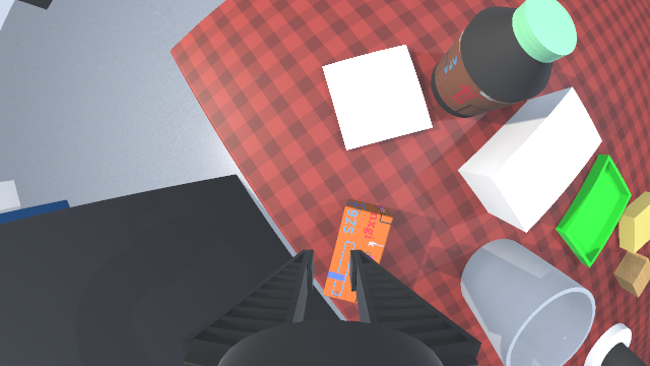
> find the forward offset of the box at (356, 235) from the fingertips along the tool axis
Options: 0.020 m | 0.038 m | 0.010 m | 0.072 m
0.038 m
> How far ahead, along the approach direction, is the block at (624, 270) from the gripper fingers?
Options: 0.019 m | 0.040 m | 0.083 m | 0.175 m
0.019 m
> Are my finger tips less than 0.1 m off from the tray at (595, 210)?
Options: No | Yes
No
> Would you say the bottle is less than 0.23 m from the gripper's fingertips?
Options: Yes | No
Yes
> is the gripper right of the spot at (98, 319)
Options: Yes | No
Yes
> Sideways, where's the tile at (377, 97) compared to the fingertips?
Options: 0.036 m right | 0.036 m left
0.036 m right
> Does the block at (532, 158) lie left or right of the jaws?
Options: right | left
right
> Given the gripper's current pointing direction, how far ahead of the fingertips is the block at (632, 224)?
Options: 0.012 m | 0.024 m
0.012 m
